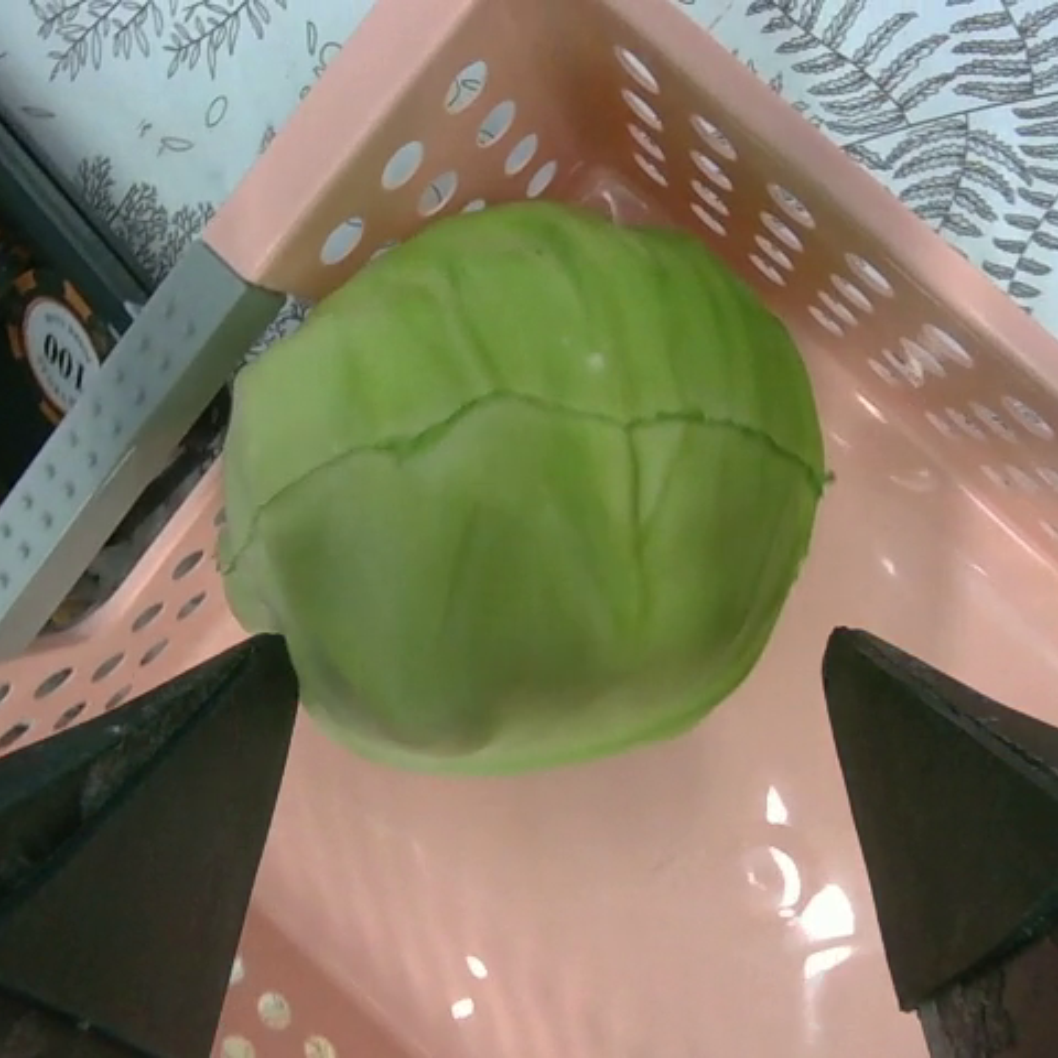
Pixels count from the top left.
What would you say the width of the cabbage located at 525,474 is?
I'd put it at 0.086 meters.
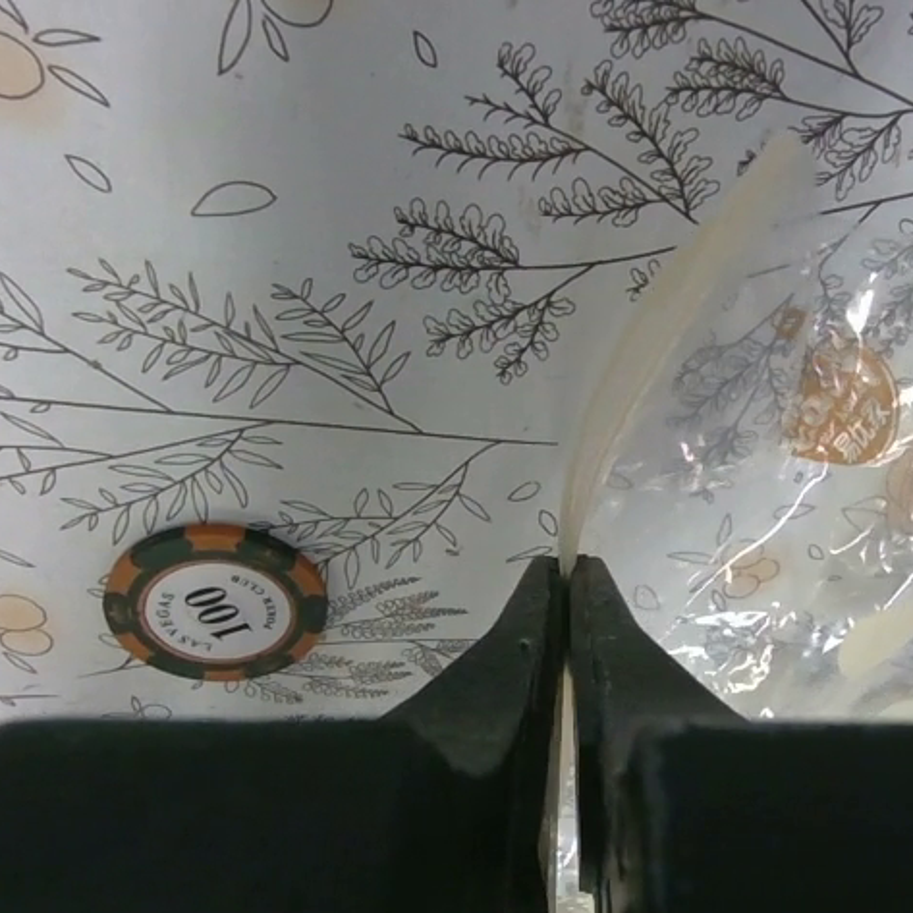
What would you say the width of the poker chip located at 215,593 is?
I'd put it at 0.040 meters.
